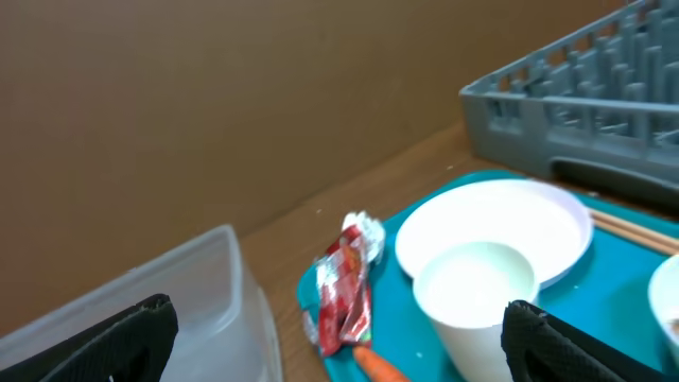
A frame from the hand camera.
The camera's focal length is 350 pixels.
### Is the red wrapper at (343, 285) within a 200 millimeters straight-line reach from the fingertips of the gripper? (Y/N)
N

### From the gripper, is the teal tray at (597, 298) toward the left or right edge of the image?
right

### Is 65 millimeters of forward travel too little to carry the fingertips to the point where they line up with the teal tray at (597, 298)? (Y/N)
Y

